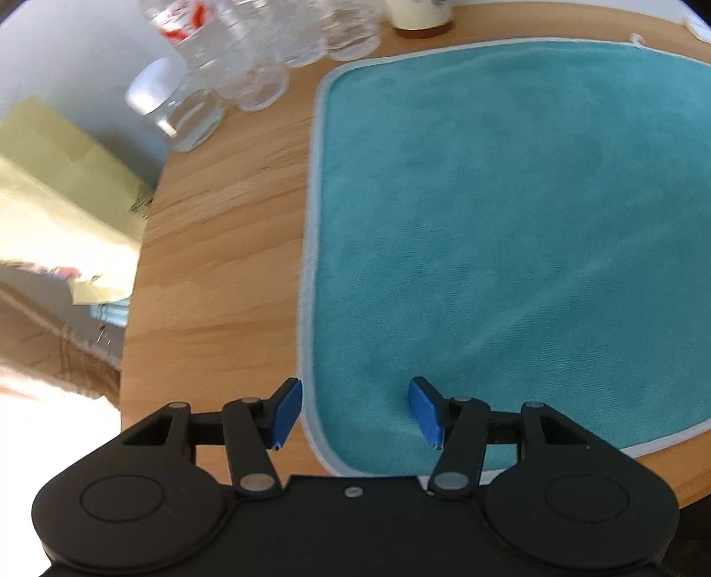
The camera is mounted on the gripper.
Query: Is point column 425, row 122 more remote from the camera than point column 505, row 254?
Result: yes
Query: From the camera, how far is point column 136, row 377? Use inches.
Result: 9.9
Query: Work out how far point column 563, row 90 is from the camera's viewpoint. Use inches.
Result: 7.5
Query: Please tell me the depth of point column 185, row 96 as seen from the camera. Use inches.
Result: 10.2
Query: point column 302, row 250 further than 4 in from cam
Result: yes
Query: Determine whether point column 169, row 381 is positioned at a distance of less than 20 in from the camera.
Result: yes
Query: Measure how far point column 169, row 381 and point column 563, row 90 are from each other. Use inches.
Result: 15.9
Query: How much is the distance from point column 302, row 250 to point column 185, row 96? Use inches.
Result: 9.1
